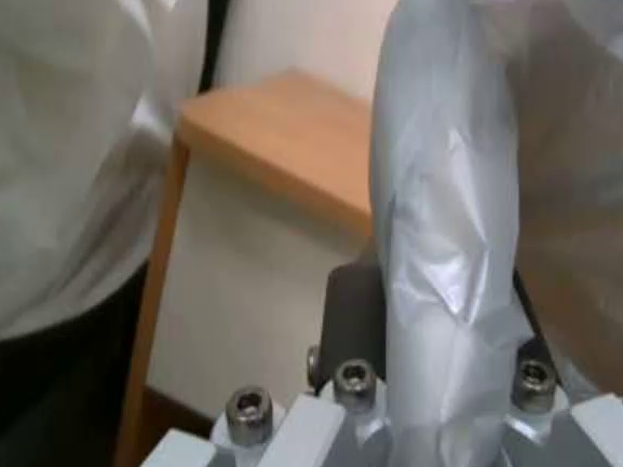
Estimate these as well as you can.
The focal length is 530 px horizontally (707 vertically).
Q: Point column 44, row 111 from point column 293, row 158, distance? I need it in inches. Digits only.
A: 6.5
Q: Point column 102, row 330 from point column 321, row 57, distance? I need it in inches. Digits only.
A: 13.2
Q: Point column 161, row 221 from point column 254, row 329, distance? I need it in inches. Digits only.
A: 3.3
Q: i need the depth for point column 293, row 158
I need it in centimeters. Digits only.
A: 35.0
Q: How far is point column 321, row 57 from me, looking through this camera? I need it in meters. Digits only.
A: 0.642
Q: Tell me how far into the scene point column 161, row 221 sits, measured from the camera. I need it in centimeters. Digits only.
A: 36.5
